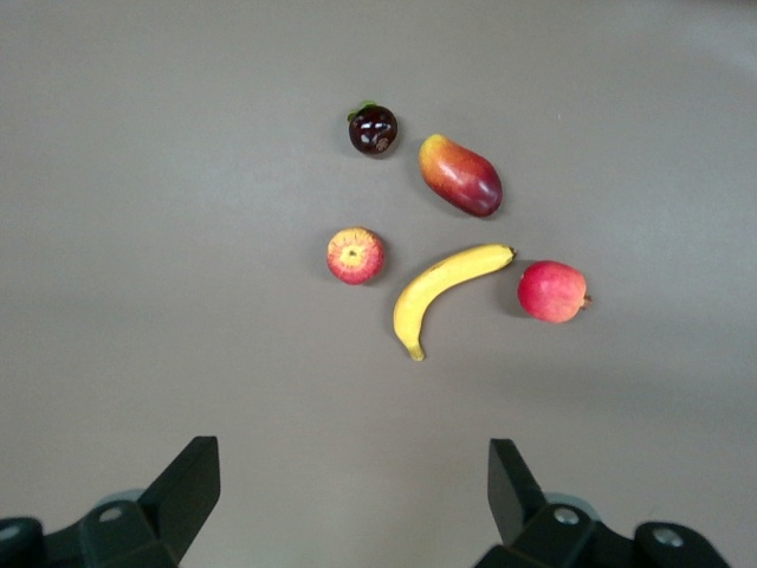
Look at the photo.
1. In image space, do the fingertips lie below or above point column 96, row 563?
above
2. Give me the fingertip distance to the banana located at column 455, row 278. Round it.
0.43 m
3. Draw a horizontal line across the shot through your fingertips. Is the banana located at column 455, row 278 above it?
yes
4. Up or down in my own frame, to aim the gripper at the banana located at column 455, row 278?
up
